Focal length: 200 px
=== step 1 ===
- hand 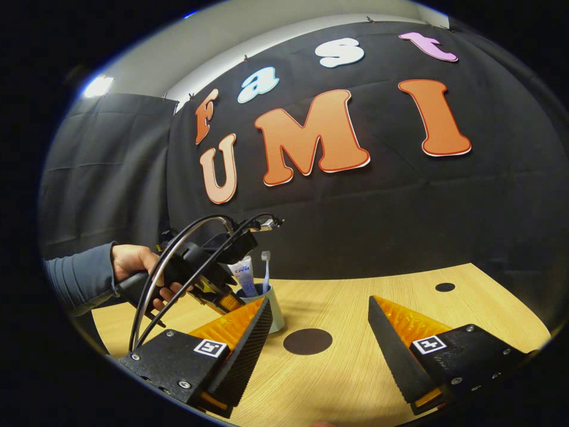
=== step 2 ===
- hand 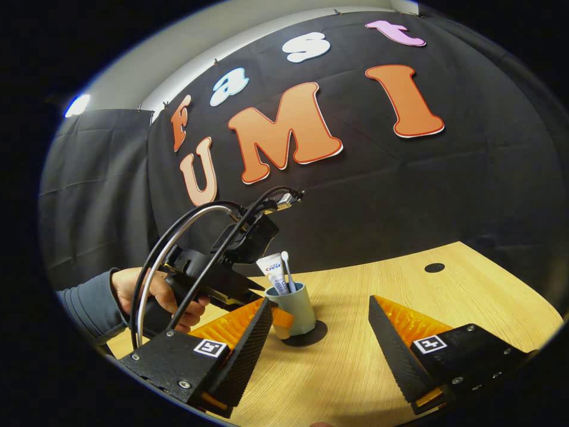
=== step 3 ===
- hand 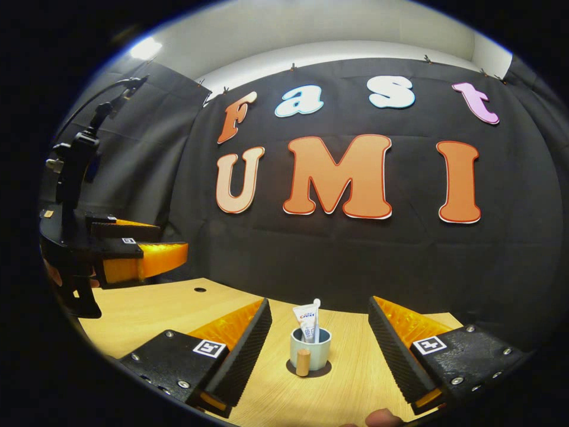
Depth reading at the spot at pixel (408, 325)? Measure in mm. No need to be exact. approx. 79 millimetres
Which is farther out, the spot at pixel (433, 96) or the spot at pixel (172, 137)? the spot at pixel (172, 137)
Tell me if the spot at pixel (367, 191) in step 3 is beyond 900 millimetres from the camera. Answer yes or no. no
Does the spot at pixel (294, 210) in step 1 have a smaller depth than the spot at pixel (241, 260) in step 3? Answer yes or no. yes
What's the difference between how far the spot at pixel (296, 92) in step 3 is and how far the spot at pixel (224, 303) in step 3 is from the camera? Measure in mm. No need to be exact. approx. 107 millimetres
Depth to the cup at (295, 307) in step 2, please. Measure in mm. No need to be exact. approx. 262 millimetres
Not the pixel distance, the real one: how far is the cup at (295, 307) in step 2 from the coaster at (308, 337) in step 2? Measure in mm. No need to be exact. approx. 68 millimetres
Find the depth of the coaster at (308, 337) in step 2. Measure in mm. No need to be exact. approx. 249 millimetres
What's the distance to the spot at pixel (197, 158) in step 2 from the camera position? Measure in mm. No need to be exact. approx. 718 millimetres
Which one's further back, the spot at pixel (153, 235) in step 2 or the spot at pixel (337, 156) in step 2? the spot at pixel (153, 235) in step 2
